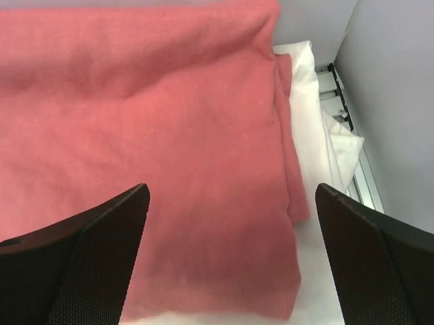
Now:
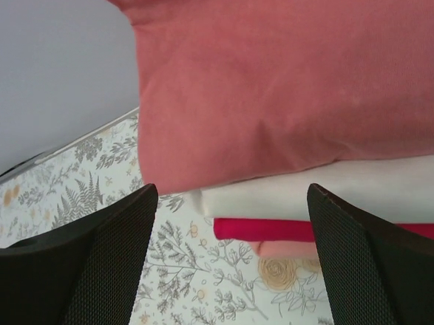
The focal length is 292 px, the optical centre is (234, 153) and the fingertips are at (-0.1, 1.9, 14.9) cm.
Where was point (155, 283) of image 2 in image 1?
out of view
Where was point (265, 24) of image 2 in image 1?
[108, 146]
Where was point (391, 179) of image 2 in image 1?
out of view
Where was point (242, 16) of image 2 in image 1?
[82, 129]
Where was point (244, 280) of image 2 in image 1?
out of view
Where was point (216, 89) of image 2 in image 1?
[36, 219]
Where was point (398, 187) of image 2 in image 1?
out of view
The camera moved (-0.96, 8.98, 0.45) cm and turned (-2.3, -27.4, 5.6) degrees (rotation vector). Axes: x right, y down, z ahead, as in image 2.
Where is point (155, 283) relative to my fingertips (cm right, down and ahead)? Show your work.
Match in image 1: out of view, so can't triangulate
Depth by eye: about 35.0 cm
Right of the camera: about -9.6 cm
Down from the camera: about 15.8 cm
Offset = (right, down, depth) - fingertips = (-9.6, 15.8, 35.0) - (-0.1, 1.9, 14.9) = (-9.5, 13.9, 20.1) cm
Would closing now pinch that exact spot? no
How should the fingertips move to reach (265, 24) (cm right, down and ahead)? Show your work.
Match in image 1: (108, 146)
Lens distortion: small
With the camera's turn undone = (108, 146) rotated by (2.3, 27.4, -5.6) degrees = (254, 140)
Shift in y = 140 - 24 = 116 px
Pixels from centre = 140 - 153 = -13 px
Depth = (focal length * move down - pixels from centre * move ahead) / shift = (292 * 8.98 - (-13) * 0.45) / 116 = (2622.16 - (-5.85)) / 116 = 2628.01 / 116 = 22.7 cm
Right of the camera = (x - centre x) * depth / focal length = (265 - 234) * 22.7 / 292 = 2.4 cm
Down from the camera = (y - centre y) * depth / focal length = (24 - 153) * 22.7 / 292 = -10.0 cm
Offset = (right, down, depth) - fingertips = (2.4, -10.0, 22.7) - (-0.1, 1.9, 14.9) = (2.5, -11.9, 7.8) cm
Would closing now pinch that exact spot? no
